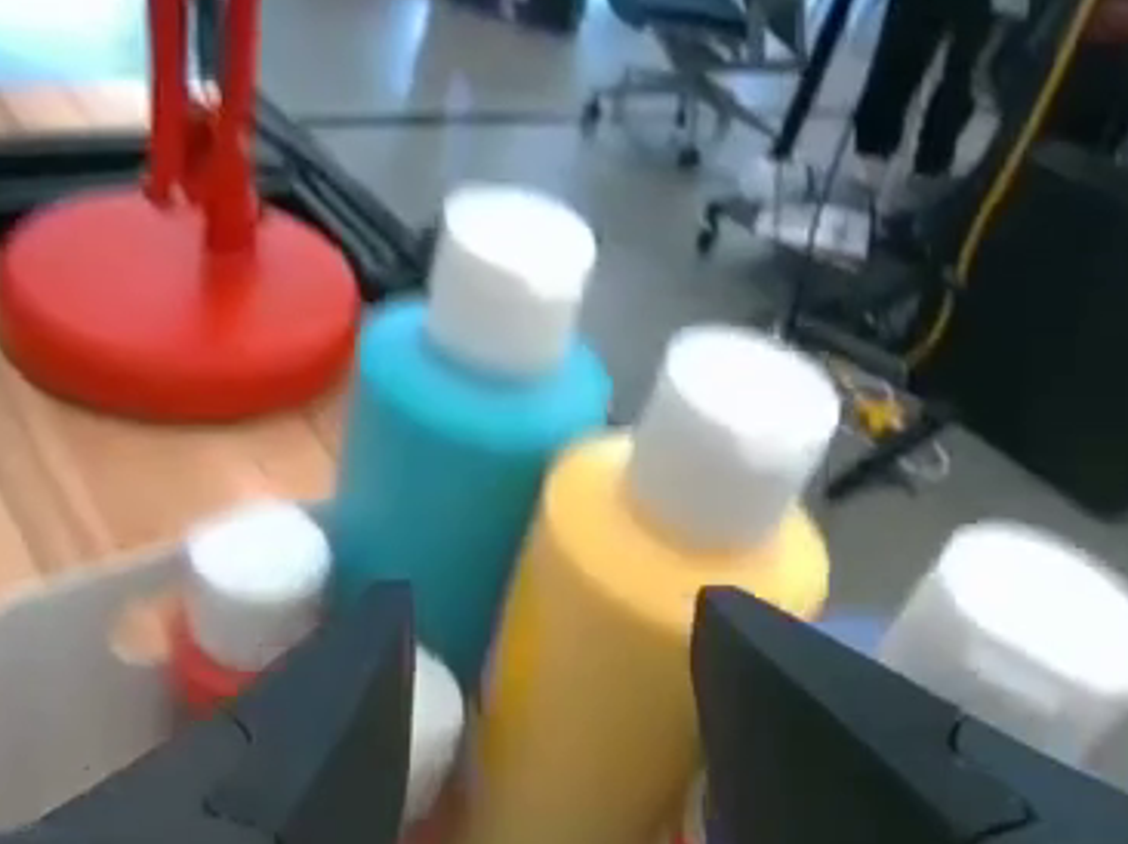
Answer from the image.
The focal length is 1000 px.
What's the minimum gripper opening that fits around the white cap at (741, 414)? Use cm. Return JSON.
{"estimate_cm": 2.5}
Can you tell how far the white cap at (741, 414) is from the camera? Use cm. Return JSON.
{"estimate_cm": 14.1}
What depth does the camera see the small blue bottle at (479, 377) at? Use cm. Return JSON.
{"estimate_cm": 17.9}
